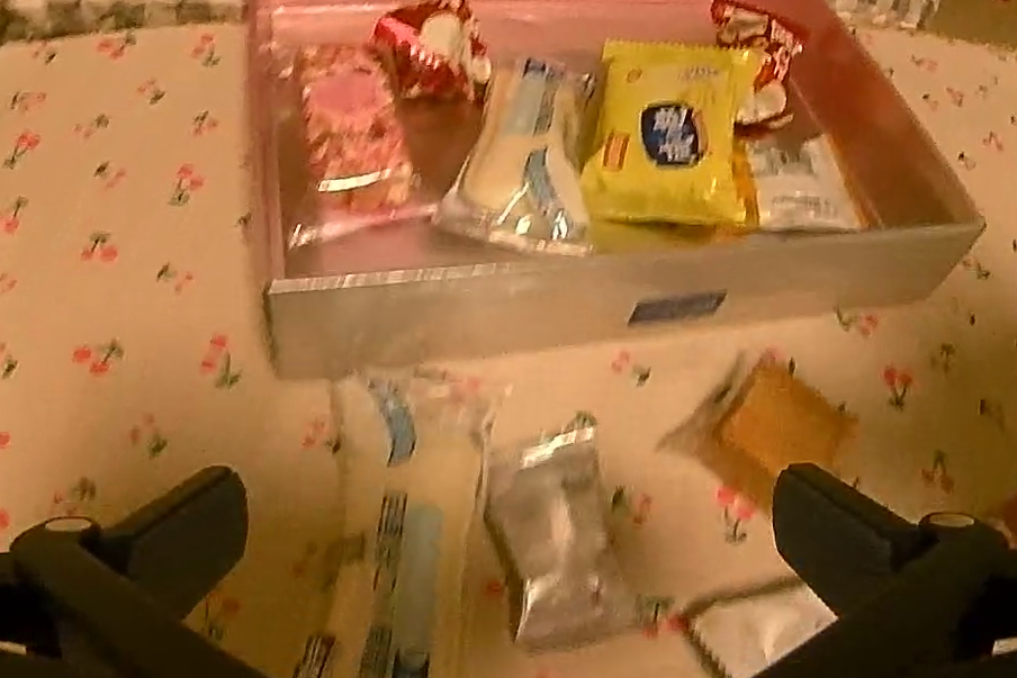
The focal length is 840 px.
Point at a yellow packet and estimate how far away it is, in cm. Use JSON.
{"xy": [663, 151], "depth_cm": 29.2}
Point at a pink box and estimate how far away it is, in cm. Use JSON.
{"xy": [401, 292], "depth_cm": 22.7}
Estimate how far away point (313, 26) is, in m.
0.36
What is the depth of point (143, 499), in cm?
22.0
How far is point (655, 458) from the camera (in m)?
0.25
